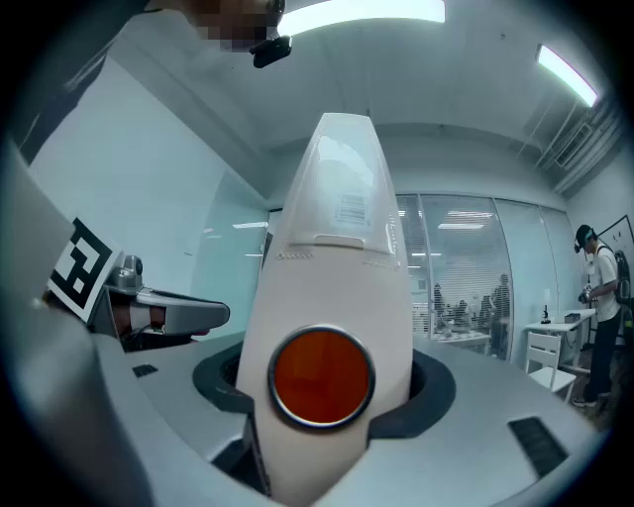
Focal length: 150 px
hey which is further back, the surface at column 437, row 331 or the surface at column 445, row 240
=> the surface at column 445, row 240
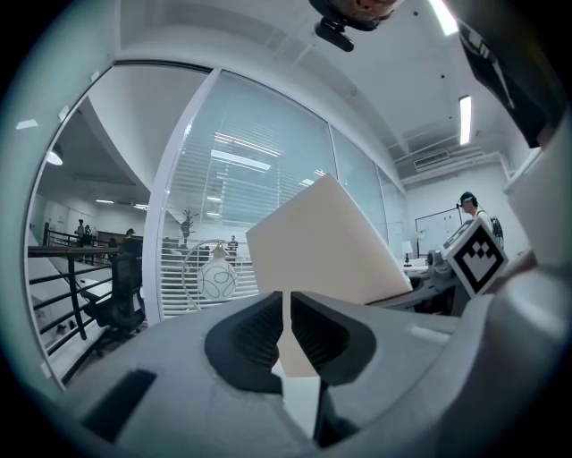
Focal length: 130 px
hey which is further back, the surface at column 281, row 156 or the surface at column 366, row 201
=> the surface at column 366, row 201
